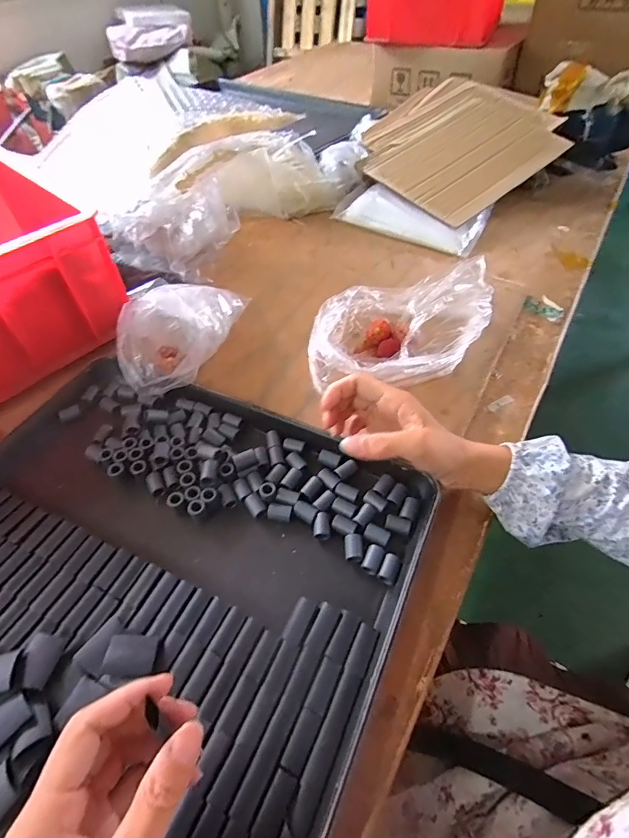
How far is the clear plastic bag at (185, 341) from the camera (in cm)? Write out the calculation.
Edges: (118, 316), (241, 315)
Real span ≈ 13.5 cm
Span in the image = √((241 − 118)² + (316 − 315)²) = 123 px
Focal length ≈ 420 px
Distance from the camera = focal length × real span / span in the image = 420 × 13.5 / 123 = 46.1 cm
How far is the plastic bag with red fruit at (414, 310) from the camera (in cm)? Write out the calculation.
Edges: (307, 352), (491, 308)
Real span ≈ 22.2 cm
Span in the image = √((491 − 307)² + (352 − 308)²) = 189 px
Distance from the camera = focal length × real span / span in the image = 420 × 22.2 / 189 = 49.3 cm
